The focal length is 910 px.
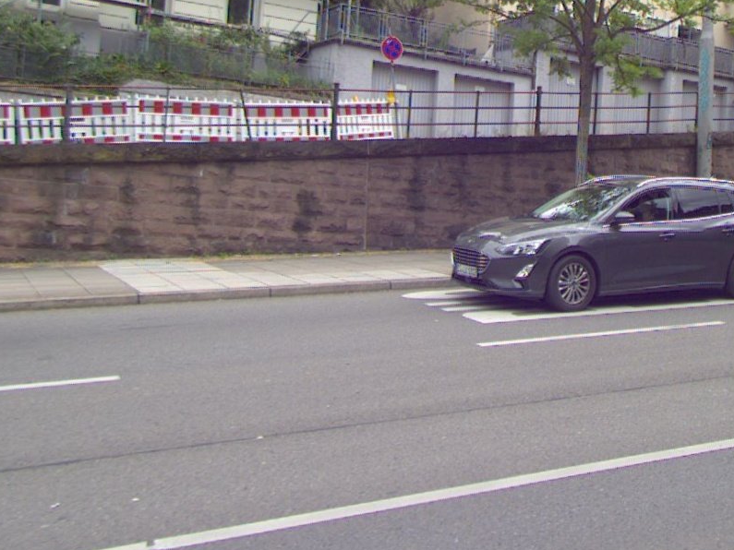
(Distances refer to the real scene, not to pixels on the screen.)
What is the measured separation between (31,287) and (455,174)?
8.74m

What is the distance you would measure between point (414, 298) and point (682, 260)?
329cm

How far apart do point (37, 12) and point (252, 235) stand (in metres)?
12.2

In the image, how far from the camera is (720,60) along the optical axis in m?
31.0

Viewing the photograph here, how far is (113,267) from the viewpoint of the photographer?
12408 mm

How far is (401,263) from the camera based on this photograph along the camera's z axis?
1278cm

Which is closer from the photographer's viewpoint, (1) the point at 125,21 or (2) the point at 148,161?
(2) the point at 148,161

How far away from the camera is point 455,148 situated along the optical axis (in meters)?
17.1

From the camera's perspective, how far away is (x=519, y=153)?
17.6 m

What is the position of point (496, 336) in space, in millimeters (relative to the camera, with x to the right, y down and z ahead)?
(1198, 536, 8333)

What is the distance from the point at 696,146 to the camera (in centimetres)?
1924

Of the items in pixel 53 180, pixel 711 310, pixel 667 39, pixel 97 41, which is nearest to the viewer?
pixel 711 310

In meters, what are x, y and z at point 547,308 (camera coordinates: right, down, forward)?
(1.96, 0.36, 9.77)

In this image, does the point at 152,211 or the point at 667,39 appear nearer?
the point at 152,211

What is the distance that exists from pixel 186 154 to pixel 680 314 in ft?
28.2

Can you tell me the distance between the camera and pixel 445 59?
26837 mm

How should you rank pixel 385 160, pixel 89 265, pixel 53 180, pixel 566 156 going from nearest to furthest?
1. pixel 89 265
2. pixel 53 180
3. pixel 385 160
4. pixel 566 156

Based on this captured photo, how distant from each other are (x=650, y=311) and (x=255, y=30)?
18355 millimetres

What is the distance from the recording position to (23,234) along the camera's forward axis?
554 inches

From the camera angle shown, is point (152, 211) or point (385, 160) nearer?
point (152, 211)

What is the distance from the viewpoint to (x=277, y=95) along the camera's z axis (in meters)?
24.7

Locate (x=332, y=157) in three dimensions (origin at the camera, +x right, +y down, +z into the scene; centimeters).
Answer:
(-57, -199, 1605)

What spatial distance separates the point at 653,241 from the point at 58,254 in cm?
870
